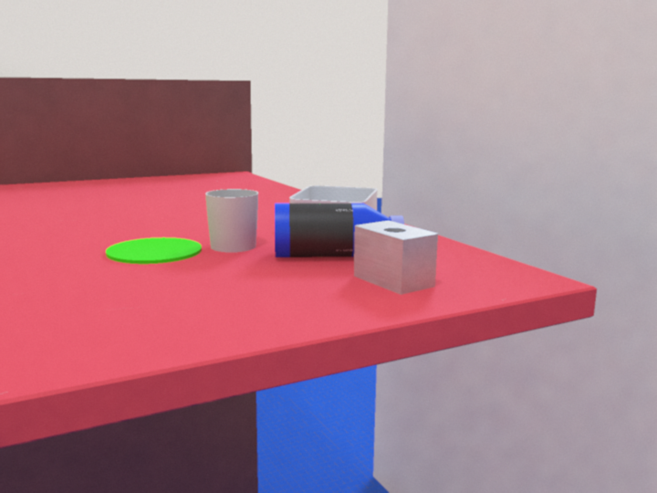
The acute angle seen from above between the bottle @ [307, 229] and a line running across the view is 4°.
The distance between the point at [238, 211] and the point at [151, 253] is 10.0 centimeters.
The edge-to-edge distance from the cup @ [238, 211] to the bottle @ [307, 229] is 2.2 centimeters.
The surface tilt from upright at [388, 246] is 0°.
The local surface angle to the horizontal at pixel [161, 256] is 2°.
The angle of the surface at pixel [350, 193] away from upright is 0°.
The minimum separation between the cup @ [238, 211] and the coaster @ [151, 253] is 1.0 centimeters.
